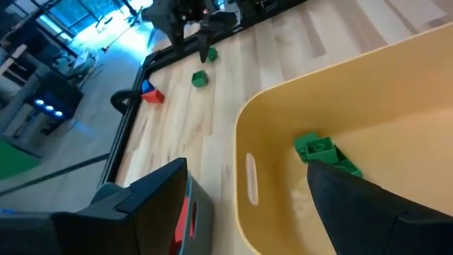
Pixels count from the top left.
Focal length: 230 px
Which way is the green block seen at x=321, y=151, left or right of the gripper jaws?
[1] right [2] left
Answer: [1]
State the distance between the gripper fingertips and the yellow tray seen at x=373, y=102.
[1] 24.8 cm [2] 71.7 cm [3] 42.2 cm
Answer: [1]
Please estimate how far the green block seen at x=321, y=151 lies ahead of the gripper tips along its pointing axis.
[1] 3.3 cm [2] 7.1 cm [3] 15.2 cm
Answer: [3]
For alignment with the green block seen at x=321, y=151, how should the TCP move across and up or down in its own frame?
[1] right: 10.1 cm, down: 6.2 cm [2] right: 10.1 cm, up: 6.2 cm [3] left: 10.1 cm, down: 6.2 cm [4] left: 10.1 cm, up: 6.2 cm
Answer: [1]
